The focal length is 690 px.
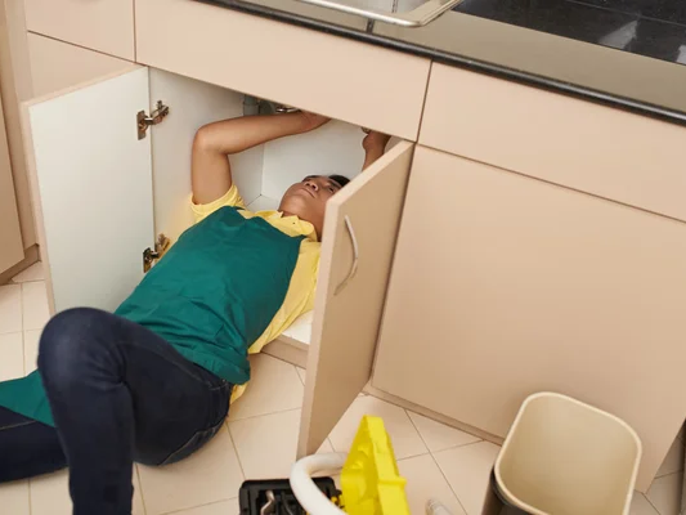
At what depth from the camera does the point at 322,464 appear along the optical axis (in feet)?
4.00

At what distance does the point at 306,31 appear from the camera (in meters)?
1.21

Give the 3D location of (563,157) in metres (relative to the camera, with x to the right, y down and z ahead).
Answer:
(0.36, -0.16, 1.14)

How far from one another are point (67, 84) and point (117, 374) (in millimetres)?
775

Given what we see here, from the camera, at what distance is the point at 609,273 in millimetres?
1213

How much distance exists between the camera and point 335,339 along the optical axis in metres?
1.20

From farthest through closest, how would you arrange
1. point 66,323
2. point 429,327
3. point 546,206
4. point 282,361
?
point 282,361, point 429,327, point 546,206, point 66,323

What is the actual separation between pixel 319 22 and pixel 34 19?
67 centimetres

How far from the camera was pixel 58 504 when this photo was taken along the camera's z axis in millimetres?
1316

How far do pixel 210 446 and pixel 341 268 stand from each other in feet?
2.02

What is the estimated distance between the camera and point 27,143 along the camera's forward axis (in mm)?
1202

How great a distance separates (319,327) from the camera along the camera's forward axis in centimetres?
109

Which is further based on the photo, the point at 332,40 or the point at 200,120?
the point at 200,120

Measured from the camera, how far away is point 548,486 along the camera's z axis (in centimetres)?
135

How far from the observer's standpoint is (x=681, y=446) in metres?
1.62

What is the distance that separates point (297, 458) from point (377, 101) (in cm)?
66

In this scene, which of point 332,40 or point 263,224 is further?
point 263,224

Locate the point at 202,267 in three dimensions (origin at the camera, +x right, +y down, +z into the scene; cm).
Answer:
(-28, 2, 137)

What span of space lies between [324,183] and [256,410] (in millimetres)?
577

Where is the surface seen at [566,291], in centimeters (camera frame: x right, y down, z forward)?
(41, 6, 126)

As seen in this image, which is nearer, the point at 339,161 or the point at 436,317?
the point at 436,317

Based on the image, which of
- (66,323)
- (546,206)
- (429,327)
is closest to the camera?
(66,323)

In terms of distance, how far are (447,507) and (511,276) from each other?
1.65 ft
